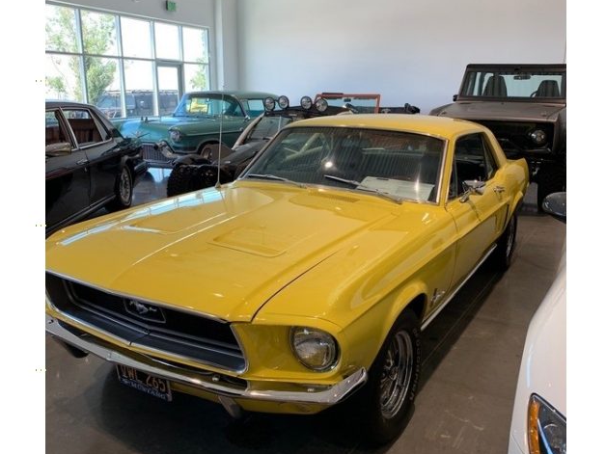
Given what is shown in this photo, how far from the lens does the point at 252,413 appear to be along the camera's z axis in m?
2.20

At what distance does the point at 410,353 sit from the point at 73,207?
3.85 meters

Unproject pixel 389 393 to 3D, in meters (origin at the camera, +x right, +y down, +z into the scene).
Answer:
(0.40, 0.77, 2.44)

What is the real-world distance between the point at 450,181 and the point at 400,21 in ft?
39.8

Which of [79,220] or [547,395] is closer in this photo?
[547,395]

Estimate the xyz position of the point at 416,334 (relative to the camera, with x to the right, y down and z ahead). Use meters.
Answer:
(0.52, 0.50, 2.44)

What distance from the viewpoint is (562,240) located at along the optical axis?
5566 mm

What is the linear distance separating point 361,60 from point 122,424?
13.5 metres

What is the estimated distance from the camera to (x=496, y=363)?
10.0ft

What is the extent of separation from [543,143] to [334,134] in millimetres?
4048

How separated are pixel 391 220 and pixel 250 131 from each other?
15.5 feet

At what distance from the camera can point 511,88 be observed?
7817 millimetres

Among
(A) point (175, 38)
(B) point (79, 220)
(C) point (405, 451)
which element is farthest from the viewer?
(A) point (175, 38)

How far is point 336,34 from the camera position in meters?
14.8

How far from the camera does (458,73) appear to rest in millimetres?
13424

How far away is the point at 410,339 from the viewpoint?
7.97 ft

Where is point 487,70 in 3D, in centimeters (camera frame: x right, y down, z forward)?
(276, -233, 796)

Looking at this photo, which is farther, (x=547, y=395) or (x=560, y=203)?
(x=560, y=203)

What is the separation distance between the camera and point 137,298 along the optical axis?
2.03 m

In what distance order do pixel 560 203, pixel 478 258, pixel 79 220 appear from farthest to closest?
1. pixel 79 220
2. pixel 478 258
3. pixel 560 203

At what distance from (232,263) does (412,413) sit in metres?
1.20

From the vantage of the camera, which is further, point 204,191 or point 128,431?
point 204,191

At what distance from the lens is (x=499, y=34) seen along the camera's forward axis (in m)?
12.8
